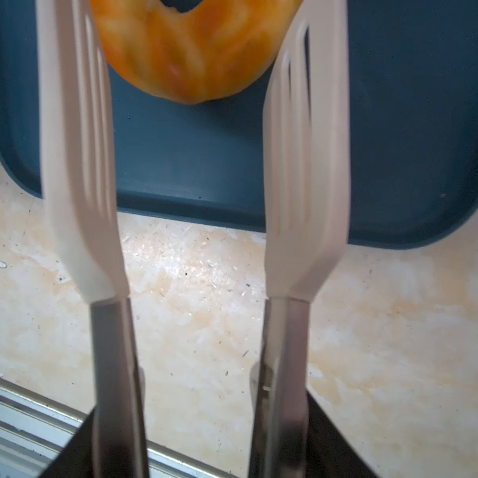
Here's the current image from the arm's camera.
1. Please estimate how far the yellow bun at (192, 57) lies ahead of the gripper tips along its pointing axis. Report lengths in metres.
0.075
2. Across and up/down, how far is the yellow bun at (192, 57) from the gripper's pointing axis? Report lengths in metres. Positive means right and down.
-0.002, -0.099
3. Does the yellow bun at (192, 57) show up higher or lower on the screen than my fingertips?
higher
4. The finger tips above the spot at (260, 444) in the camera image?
yes
